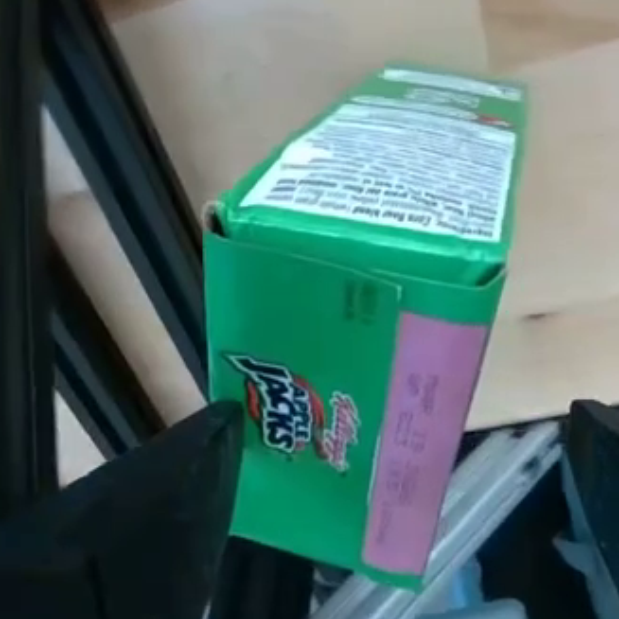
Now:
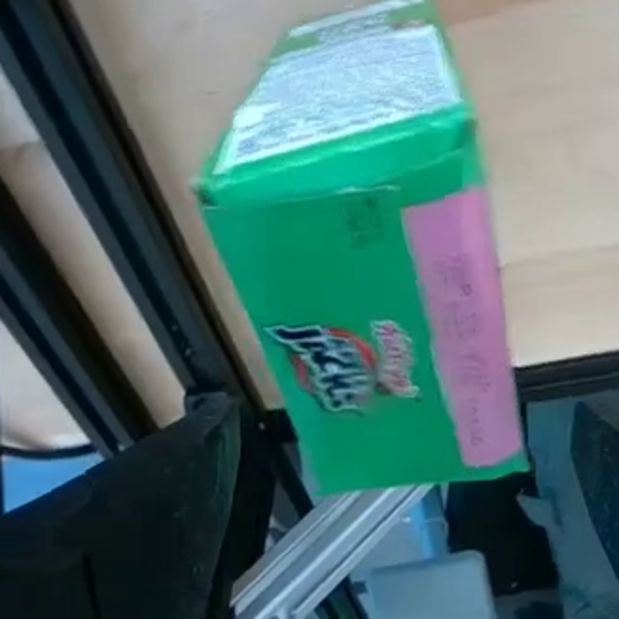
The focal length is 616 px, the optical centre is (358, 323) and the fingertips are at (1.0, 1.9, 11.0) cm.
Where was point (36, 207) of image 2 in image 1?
[82, 256]
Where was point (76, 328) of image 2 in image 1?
[117, 376]
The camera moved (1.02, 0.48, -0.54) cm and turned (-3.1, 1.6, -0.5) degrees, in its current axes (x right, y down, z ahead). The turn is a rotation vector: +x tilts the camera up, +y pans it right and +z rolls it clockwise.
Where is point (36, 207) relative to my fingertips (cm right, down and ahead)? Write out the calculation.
Match in image 1: (82, 256)
Lens distortion: small
With the camera's turn undone = (82, 256) rotated by (3.1, -1.6, 0.5) degrees = (60, 218)
Shift in x = 60 - 36 = 24 px
Pixels from centre = 60 - 358 = -298 px
Depth = (focal length * move right - pixels from centre * move ahead) / shift = (616 * 1.02 - (-298) * (-0.54)) / 24 = (628.32 - 160.92) / 24 = 467.4 / 24 = 19.5 cm
Right of the camera = (x - centre x) * depth / focal length = (36 - 358) * 19.5 / 616 = -10.2 cm
Down from the camera = (y - centre y) * depth / focal length = (207 - 323) * 19.5 / 616 = -3.7 cm
Offset = (right, down, depth) - fingertips = (-10.2, -3.7, 19.5) - (1.0, 1.9, 11.0) = (-11.2, -5.6, 8.5) cm
Between the fingers? no
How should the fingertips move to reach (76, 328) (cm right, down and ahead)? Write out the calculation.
Match in image 1: (117, 376)
Lens distortion: small
With the camera's turn undone = (117, 376) rotated by (3.1, -1.6, 0.5) degrees = (97, 341)
Shift in x = 97 - 76 = 21 px
Pixels from centre = 97 - 358 = -261 px
Depth = (focal length * move right - pixels from centre * move ahead) / shift = (616 * 1.02 - (-261) * (-0.54)) / 21 = (628.32 - 140.94) / 21 = 487.38 / 21 = 23.2 cm
Right of the camera = (x - centre x) * depth / focal length = (76 - 358) * 23.2 / 616 = -10.6 cm
Down from the camera = (y - centre y) * depth / focal length = (328 - 323) * 23.2 / 616 = 0.2 cm
Offset = (right, down, depth) - fingertips = (-10.6, 0.2, 23.2) - (1.0, 1.9, 11.0) = (-11.6, -1.7, 12.2) cm
Between the fingers? no
